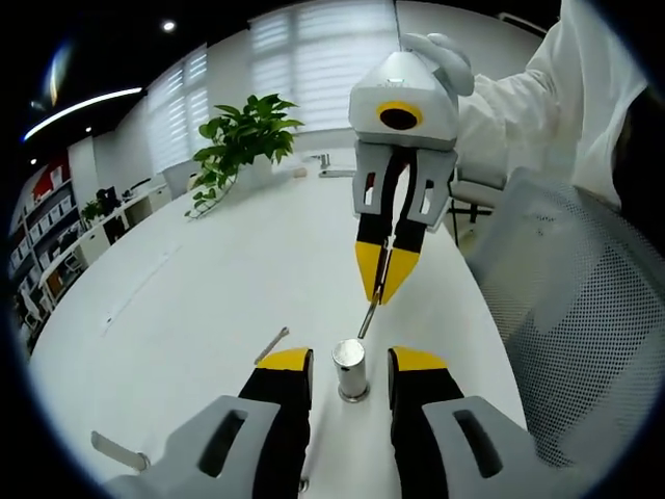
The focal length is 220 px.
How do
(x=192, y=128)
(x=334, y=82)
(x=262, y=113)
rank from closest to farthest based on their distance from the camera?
(x=262, y=113), (x=334, y=82), (x=192, y=128)

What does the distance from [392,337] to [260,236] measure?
12.46 inches

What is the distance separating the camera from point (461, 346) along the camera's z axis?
0.587ft

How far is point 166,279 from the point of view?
30.2 cm

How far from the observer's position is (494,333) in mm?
183

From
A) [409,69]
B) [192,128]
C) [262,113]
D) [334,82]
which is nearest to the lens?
[409,69]

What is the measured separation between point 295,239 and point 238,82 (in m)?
2.666

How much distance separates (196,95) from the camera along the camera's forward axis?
181.0 centimetres

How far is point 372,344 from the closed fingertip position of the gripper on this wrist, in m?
0.087

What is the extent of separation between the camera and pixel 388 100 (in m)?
0.099

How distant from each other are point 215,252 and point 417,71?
417 millimetres

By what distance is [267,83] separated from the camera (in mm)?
1756

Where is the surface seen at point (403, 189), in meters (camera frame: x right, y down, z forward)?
(0.163, -0.183, 0.595)

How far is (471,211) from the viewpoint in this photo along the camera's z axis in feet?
6.282

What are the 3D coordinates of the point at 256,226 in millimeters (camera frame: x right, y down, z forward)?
(-197, -61, 450)

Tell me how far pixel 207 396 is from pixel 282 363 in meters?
0.144

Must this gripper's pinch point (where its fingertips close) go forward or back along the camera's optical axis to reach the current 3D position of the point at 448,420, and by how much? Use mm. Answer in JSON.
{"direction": "back", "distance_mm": 68}

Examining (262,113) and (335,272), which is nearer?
(335,272)

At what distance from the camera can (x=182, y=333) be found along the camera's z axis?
0.204 m

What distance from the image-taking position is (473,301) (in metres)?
0.225

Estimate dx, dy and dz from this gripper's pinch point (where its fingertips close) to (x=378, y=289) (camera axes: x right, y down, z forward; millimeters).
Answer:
(22, -31, 55)

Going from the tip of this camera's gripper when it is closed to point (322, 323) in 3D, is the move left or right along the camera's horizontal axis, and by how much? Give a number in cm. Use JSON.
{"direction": "left", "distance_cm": 2.8}

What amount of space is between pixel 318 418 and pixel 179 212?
0.877 m

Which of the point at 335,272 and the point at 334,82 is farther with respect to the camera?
the point at 334,82

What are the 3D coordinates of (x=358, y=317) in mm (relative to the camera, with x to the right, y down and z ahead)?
(13, 67, 227)

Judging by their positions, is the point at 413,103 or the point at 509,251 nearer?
the point at 413,103

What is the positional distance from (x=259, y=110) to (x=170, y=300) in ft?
2.196
